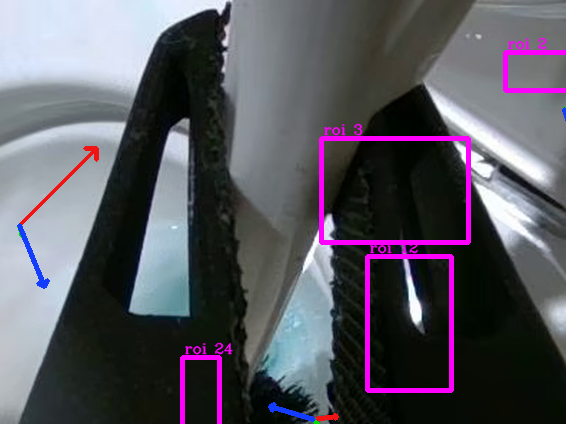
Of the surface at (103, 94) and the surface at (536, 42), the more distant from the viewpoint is the surface at (103, 94).
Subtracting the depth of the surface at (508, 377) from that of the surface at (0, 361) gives 17.3 inches.
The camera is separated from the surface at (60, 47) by 15.4 inches.
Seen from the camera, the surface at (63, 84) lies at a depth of 15.7 inches.
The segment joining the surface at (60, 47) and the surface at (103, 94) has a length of 1.1 inches.
